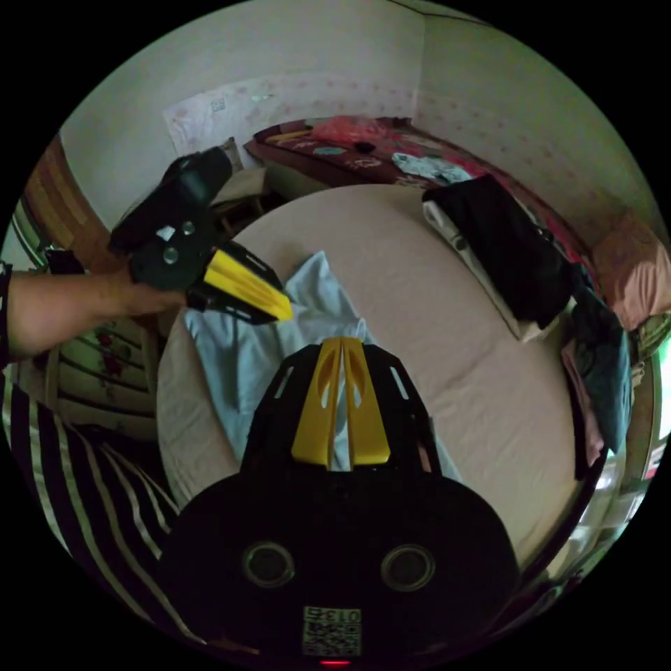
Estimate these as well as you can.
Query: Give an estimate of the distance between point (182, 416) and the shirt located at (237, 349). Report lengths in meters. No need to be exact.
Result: Around 0.13 meters, point to point.
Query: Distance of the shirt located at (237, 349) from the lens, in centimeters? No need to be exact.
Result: That's 24 centimeters.
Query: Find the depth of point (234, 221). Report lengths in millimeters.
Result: Approximately 1164 millimeters.
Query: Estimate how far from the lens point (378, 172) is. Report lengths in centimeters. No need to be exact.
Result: 57 centimeters.
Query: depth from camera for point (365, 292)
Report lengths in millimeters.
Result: I'd estimate 281 millimeters.
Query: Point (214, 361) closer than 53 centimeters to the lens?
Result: Yes.
